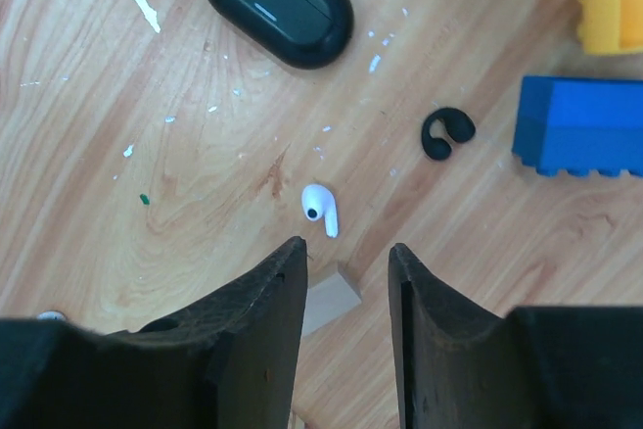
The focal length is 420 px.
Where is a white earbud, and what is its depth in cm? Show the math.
Position in the image: (316, 198)
Endpoints: (305, 213), (336, 209)
Size in the image = √((336 - 305)² + (213 - 209)²) = 31 px
Physical size ≈ 1.6 cm
Distance = focal length × physical size / size in the image = 420 × 1.6 / 31 = 21.7 cm
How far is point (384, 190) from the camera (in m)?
0.220
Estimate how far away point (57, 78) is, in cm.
18.9
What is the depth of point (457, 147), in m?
0.215
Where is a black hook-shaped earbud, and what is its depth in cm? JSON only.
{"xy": [460, 128], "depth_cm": 19.9}
